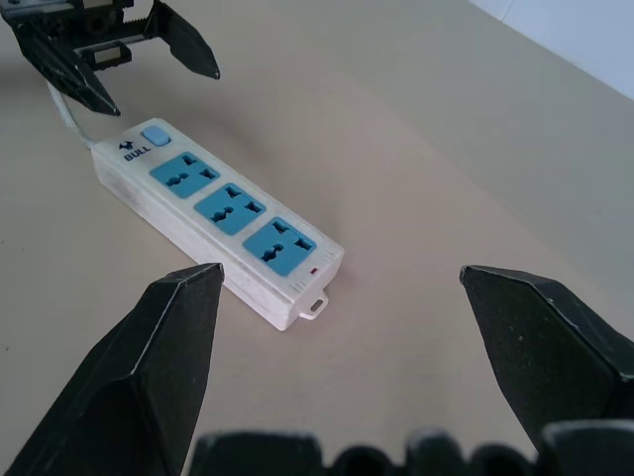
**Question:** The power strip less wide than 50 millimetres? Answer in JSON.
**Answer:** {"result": false}

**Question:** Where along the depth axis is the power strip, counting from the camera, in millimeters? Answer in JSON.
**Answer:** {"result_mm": 238}

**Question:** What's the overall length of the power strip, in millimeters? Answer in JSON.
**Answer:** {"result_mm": 188}

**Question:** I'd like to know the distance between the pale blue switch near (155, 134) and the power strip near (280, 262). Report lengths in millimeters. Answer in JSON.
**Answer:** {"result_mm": 138}

